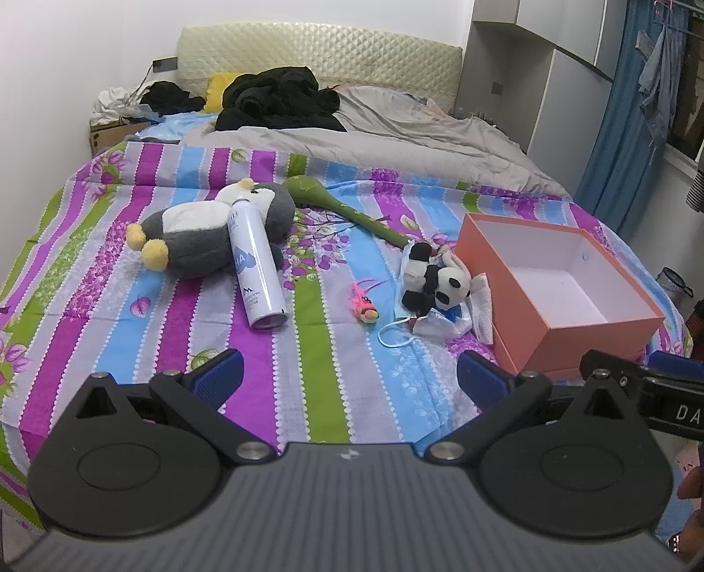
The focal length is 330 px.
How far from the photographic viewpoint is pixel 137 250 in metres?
0.480

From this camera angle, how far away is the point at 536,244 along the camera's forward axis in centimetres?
63.8

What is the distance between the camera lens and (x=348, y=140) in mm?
909

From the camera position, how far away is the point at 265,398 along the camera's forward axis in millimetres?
368

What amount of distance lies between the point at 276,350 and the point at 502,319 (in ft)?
1.069

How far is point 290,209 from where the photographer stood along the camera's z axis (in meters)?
0.614

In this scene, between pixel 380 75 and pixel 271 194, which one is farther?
pixel 380 75

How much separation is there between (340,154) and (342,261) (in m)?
0.384

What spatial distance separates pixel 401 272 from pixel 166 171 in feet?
2.147

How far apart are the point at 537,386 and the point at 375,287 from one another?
0.479 meters

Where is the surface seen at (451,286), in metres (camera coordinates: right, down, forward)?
(0.141, 0.012, 0.451)

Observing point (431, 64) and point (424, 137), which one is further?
point (431, 64)

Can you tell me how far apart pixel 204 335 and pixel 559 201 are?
3.573ft

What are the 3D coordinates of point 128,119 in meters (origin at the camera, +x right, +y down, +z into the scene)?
(-1.200, -0.853, 1.319)

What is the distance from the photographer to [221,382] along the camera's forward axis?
0.111 m

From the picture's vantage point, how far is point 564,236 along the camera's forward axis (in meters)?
0.631

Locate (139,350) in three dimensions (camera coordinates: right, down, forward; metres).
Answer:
(-0.298, 0.102, 0.388)

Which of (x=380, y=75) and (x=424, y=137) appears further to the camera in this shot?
(x=380, y=75)

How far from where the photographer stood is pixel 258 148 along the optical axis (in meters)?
0.800

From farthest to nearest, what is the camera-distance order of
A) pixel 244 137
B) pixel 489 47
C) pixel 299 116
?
pixel 489 47 → pixel 299 116 → pixel 244 137

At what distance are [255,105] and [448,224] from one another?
79.3 cm

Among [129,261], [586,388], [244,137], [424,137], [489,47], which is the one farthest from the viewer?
[489,47]

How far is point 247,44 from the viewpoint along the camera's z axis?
154.5 cm
